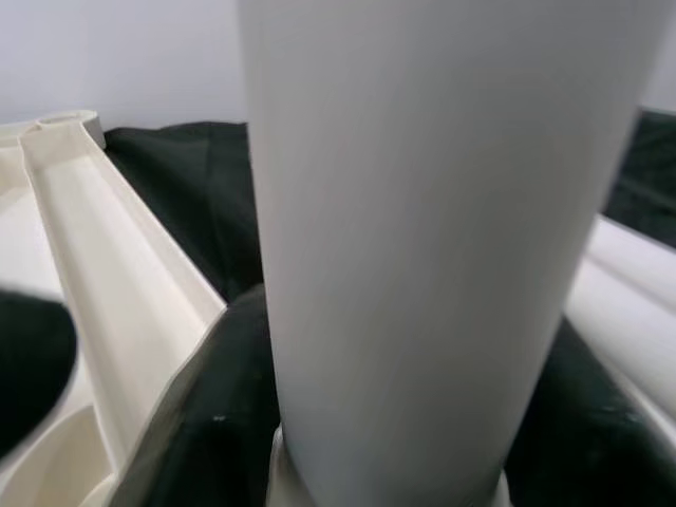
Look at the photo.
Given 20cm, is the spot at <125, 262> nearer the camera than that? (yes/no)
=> no
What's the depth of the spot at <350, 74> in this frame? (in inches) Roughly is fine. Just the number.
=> 2
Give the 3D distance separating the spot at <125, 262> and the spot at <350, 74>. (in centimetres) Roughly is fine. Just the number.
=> 26
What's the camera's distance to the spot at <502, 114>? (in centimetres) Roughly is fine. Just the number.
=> 4
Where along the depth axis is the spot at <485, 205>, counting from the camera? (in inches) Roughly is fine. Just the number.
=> 2
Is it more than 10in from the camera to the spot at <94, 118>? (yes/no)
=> yes
